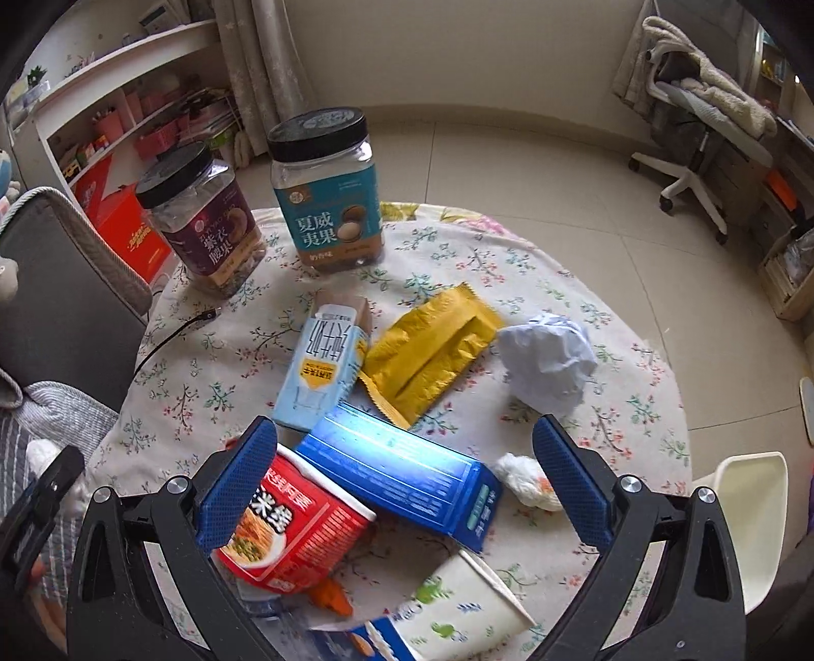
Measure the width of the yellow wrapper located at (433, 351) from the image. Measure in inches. 2.8 in
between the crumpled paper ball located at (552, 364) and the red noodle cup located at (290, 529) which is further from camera The crumpled paper ball
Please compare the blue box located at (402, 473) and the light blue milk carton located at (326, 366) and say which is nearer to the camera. The blue box
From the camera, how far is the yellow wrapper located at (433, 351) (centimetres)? 25.0 cm
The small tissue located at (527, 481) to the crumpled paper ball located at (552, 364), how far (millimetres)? 81 mm
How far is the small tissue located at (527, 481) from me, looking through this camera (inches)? 7.2 in
